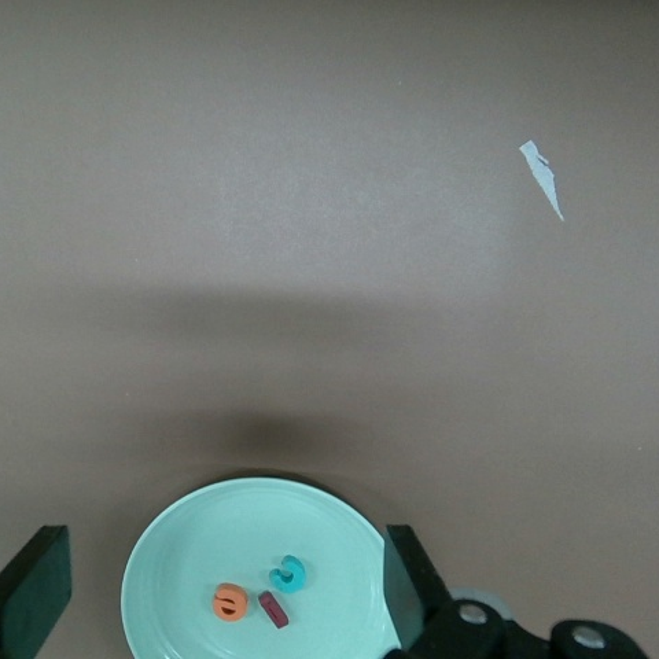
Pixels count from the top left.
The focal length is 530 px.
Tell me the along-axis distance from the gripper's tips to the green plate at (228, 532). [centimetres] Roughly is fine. Approx. 20 centimeters
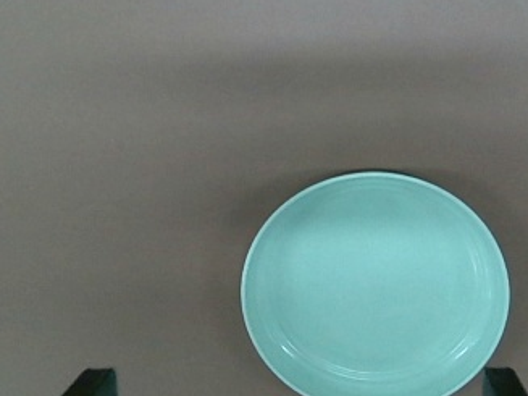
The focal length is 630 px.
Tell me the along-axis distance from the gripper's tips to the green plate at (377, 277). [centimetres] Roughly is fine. Approx. 31 centimeters
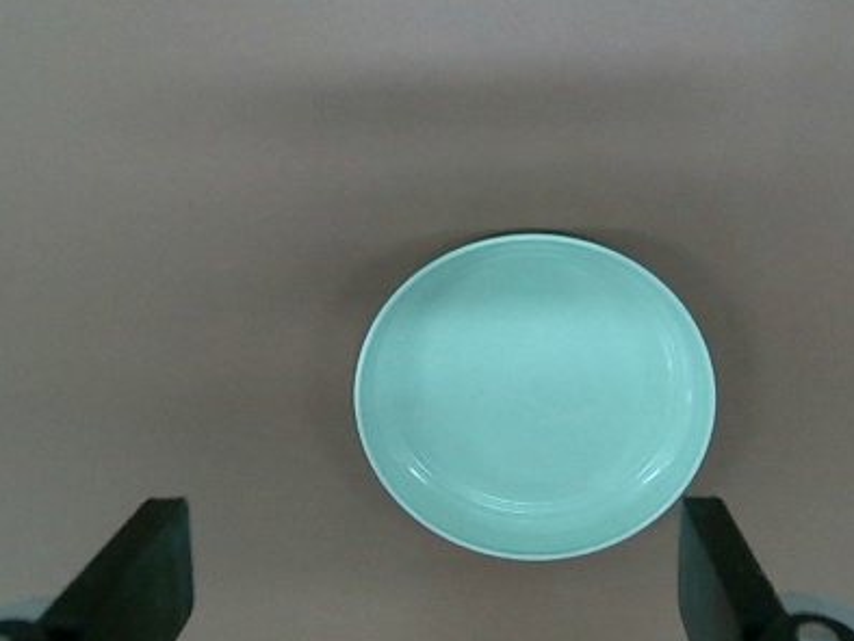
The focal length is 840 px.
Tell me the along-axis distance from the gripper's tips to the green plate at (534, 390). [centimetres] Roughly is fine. Approx. 31 centimeters
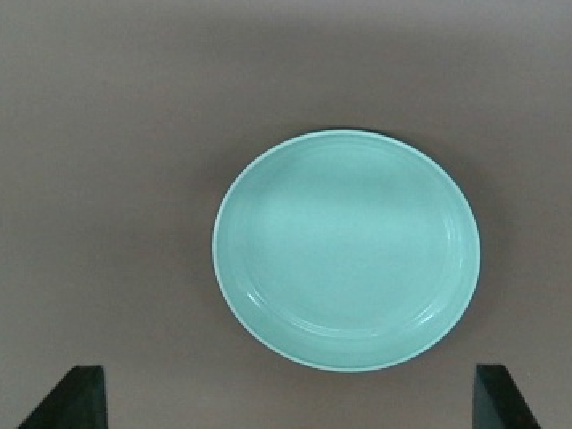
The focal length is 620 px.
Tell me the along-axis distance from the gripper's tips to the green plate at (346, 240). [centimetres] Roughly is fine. Approx. 31 centimeters
